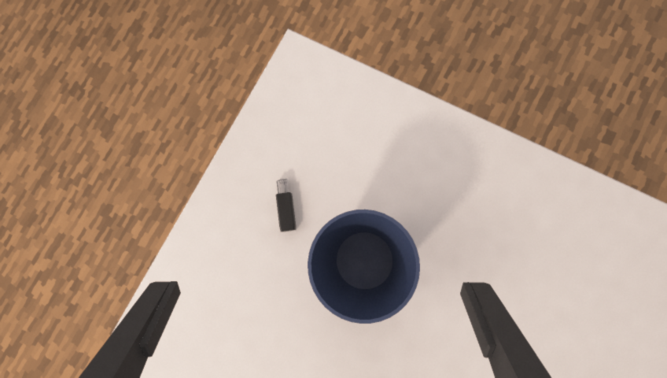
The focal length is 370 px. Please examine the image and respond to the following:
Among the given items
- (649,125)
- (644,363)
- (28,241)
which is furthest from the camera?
(28,241)

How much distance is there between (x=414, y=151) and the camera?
39.4 centimetres

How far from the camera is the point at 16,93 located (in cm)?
137.1

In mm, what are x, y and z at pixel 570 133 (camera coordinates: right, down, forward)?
(744, -174, 1158)

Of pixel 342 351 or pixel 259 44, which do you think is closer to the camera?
pixel 342 351

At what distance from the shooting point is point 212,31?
133.0 centimetres

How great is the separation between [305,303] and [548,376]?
0.317m

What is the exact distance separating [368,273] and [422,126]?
16.6 centimetres

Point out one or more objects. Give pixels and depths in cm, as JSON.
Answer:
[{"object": "cup", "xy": [363, 266], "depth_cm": 37.8}, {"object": "plug", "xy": [285, 206], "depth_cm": 38.7}]

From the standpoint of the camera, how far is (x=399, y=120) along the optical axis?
1.313ft

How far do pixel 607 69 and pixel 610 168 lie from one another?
0.319 meters

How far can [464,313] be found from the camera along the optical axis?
0.366 metres

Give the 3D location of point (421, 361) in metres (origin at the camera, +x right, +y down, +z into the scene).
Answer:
(0.086, 0.170, 0.363)

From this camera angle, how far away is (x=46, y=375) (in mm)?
1206

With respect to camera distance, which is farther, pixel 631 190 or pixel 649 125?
pixel 649 125

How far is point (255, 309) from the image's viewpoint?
1.266 ft

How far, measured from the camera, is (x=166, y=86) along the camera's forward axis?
1.316 meters

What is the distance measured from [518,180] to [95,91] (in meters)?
1.467
